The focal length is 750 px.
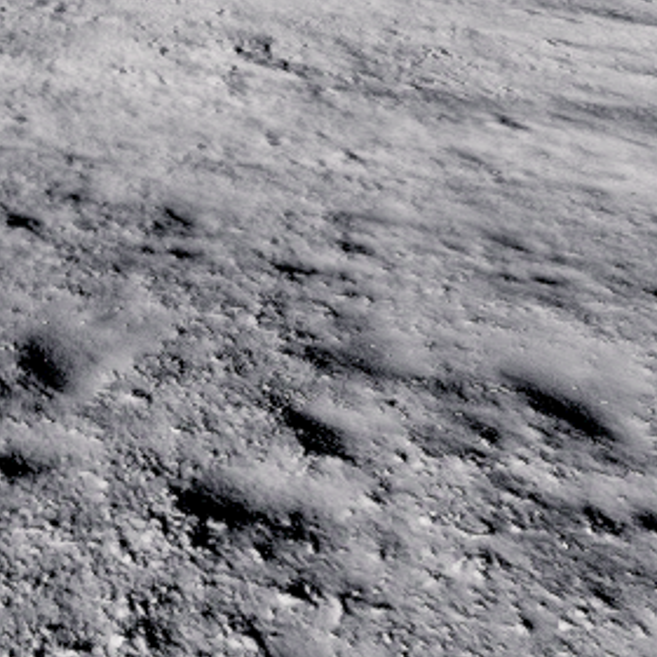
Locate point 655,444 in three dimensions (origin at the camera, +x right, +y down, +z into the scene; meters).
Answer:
(2.36, 0.84, 5.45)

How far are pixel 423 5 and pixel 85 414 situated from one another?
2501 cm

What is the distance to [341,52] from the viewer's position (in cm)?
2056

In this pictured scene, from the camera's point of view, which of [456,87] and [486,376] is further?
[456,87]

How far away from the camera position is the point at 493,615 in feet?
12.9

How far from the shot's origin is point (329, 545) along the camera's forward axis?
434 cm

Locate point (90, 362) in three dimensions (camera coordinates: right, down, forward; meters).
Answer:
(-1.96, 0.28, 6.15)

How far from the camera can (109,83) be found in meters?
17.1

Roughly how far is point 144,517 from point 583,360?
406 centimetres

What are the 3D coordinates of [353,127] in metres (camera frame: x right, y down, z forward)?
(0.47, -3.90, 14.62)

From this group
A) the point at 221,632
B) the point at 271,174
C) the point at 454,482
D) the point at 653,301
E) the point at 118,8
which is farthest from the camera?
the point at 118,8

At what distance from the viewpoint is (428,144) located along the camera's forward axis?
1383 centimetres

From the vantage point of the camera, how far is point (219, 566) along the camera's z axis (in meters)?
4.14

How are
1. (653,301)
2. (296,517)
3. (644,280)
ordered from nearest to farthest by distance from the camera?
(296,517), (653,301), (644,280)

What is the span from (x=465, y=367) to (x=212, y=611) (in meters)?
3.32

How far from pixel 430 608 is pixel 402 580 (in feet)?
0.77

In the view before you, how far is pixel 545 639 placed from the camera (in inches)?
150

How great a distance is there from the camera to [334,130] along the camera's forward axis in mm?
14405

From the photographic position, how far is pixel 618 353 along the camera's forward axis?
6775 millimetres

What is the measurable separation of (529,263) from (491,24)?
18.5 meters

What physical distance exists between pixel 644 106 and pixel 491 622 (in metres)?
16.2

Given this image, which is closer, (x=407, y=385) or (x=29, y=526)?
(x=29, y=526)

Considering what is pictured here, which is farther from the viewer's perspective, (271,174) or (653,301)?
(271,174)
